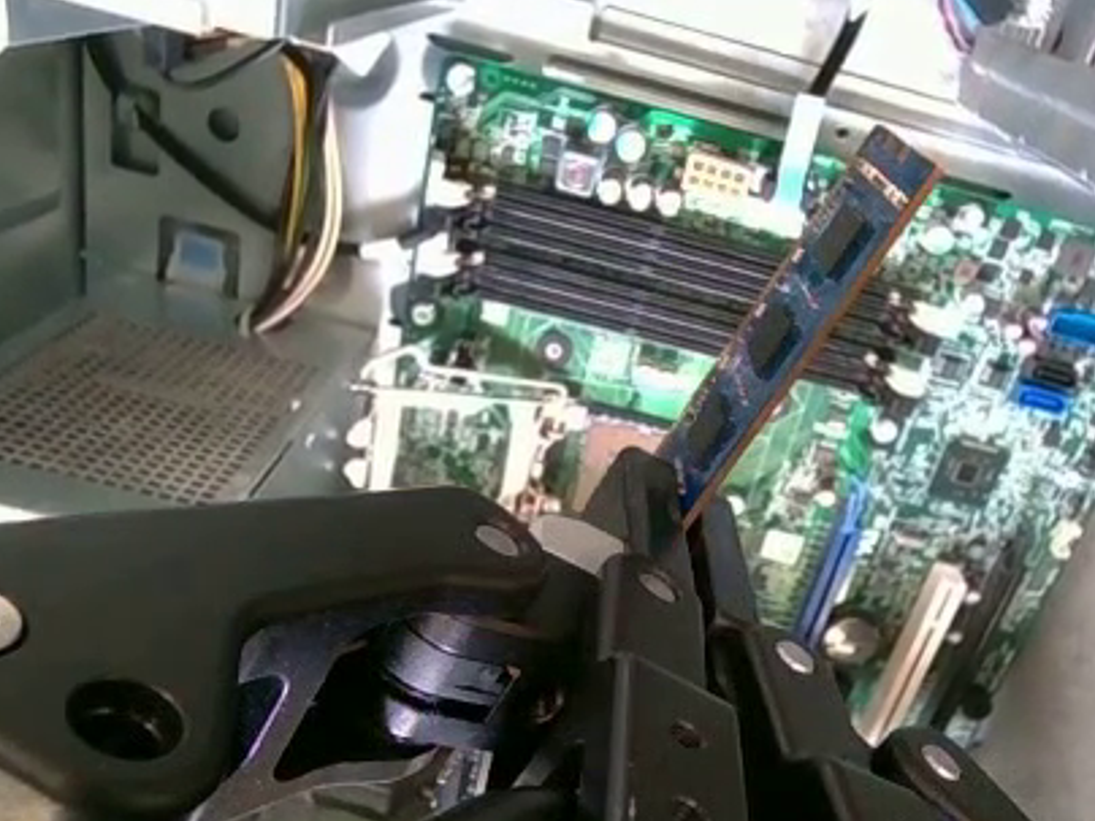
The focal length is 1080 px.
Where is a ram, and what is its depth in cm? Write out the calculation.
Pixel: (809, 307)
Opposite edges: (680, 475), (912, 148)
Apparent size = √((912 − 680)² + (475 − 148)²) = 401 px
Physical size ≈ 5.3 cm
Depth = focal length × physical size / apparent size = 1080 × 5.3 / 401 = 14.3 cm
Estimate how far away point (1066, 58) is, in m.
0.236
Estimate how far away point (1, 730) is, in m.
0.064
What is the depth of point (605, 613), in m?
0.114
